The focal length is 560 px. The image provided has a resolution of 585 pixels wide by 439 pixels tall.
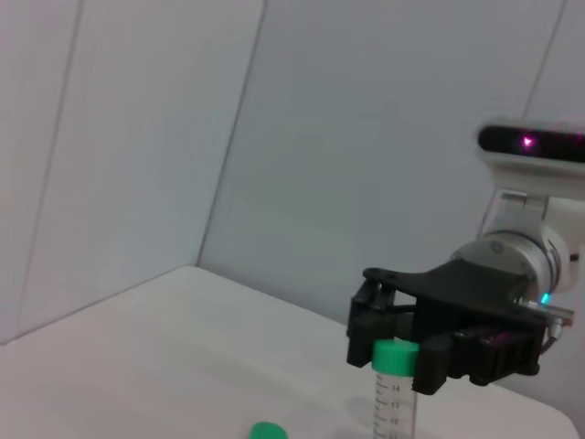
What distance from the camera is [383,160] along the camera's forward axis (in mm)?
788

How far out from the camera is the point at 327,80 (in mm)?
790

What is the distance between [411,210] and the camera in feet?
2.589

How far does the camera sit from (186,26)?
596 mm

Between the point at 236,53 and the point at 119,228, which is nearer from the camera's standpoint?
the point at 119,228

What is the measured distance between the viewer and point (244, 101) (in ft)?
2.710

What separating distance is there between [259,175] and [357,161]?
15.1 cm

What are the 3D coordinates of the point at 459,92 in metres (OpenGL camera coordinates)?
(0.231, 0.172, -0.749)

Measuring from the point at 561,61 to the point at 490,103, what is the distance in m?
0.097

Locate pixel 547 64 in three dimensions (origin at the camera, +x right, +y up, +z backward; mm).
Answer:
(334, 201, -719)

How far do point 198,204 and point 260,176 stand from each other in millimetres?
104

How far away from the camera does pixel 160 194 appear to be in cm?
68.7

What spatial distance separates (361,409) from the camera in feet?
1.948

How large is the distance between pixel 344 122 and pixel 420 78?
11.7 cm

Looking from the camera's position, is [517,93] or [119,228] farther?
[517,93]

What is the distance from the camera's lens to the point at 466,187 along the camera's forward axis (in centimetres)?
76.6

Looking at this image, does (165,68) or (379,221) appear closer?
(165,68)

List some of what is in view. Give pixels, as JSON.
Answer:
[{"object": "capped test tube", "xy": [396, 402]}]
